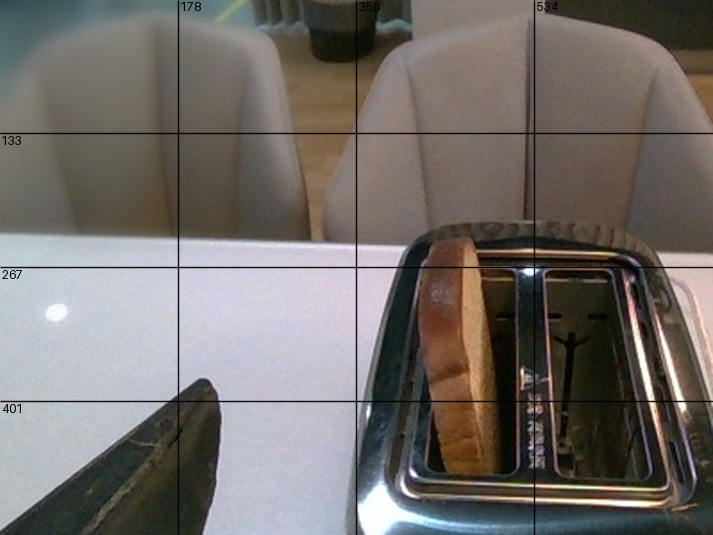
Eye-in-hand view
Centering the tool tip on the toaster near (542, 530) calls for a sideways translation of 2.4 centimeters to the right.
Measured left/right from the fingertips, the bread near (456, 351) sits 0.7 centimeters to the left.
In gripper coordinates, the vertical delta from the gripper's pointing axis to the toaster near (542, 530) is 14.3 centimeters down.
